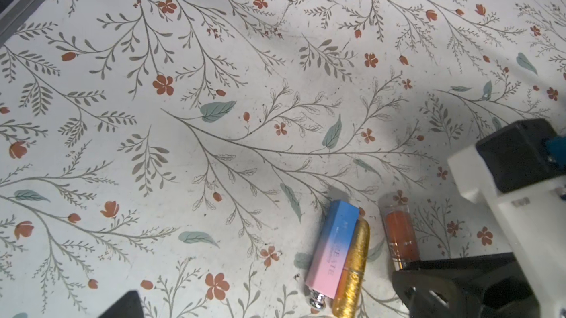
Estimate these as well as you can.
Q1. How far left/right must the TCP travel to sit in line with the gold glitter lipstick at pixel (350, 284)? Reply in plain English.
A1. Relative to the jaws, the side-to-side position of the gold glitter lipstick at pixel (350, 284) is 2.3 in right.

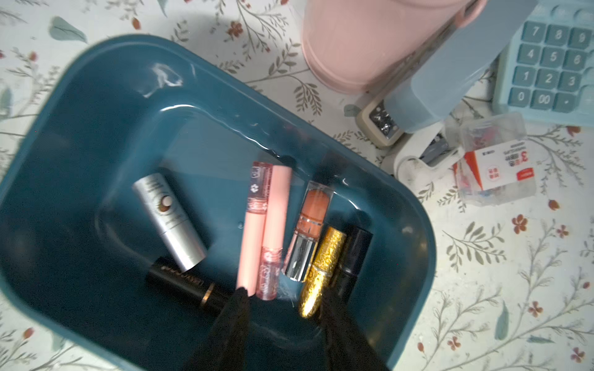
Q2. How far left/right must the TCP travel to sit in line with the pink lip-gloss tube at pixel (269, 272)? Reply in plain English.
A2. Relative to the jaws, the side-to-side position of the pink lip-gloss tube at pixel (269, 272) is 0.7 in left.

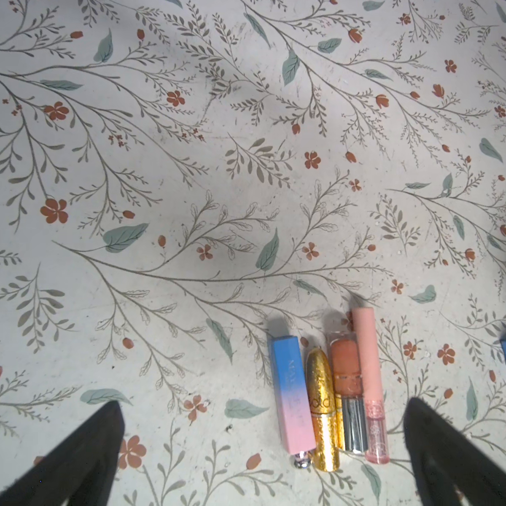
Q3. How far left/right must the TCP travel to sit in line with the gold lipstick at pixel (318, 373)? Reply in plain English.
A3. Relative to the jaws, the side-to-side position of the gold lipstick at pixel (318, 373) is 1.6 in right.

